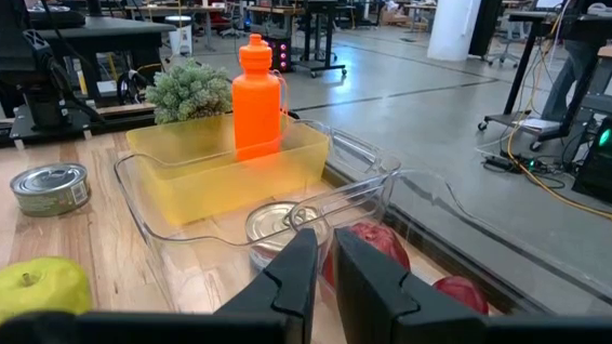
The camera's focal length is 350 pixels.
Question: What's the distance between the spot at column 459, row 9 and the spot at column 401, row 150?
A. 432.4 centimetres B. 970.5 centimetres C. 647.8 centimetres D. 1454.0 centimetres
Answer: A

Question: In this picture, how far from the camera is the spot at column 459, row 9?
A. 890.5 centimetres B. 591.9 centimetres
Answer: B

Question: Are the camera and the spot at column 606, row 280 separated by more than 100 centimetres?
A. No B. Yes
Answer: B

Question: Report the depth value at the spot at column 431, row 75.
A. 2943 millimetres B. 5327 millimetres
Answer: B

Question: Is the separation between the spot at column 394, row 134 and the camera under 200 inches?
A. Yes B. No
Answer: A

